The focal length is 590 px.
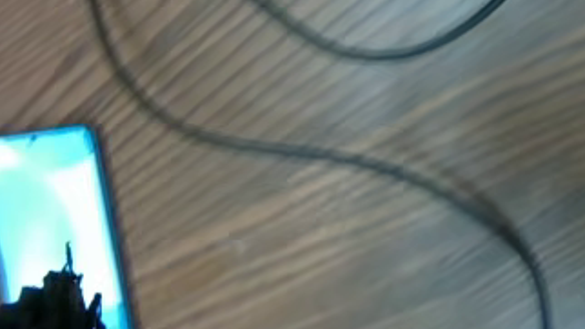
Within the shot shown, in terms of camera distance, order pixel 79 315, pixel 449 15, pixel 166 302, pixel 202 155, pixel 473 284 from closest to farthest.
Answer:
pixel 79 315 → pixel 449 15 → pixel 473 284 → pixel 202 155 → pixel 166 302

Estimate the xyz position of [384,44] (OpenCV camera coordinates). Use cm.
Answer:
(4.6, -5.9, 28.7)

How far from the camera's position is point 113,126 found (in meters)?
0.345

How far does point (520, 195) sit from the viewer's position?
0.279 m

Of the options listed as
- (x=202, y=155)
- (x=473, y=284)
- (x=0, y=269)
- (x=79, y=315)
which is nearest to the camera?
(x=79, y=315)

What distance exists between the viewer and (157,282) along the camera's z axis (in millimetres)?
354

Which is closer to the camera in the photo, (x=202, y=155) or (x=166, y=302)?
(x=202, y=155)

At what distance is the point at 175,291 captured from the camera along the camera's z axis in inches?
13.84

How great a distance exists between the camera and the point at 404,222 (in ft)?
0.988

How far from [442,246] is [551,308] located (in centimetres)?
6.2

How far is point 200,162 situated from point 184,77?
0.046 metres

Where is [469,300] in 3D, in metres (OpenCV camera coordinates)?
(0.090, 0.069, 0.298)

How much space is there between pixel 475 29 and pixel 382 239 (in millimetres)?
116

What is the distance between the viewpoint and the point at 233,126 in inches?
12.66

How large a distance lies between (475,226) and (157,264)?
17.7cm

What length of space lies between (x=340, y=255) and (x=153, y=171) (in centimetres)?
11.2

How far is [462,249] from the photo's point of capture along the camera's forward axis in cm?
29.4

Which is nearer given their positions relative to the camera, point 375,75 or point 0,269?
point 375,75

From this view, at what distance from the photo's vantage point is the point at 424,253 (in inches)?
11.84

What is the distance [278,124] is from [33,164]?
0.141 meters

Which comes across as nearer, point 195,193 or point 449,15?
point 449,15

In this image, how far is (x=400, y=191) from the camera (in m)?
0.299

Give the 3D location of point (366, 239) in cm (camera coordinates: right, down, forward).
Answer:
(3.9, 3.8, 31.0)
